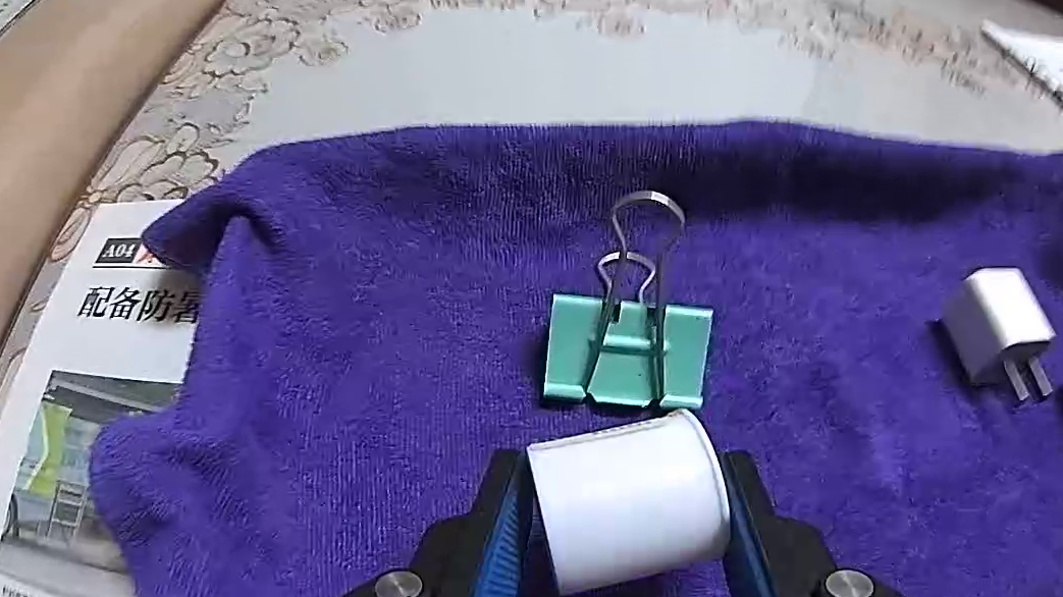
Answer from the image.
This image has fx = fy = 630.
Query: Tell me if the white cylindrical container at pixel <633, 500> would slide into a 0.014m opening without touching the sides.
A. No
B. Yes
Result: A.
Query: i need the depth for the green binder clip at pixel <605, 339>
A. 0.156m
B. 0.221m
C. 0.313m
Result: A.
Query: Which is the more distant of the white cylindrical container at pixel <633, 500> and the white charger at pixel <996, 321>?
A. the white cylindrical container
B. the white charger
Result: B.
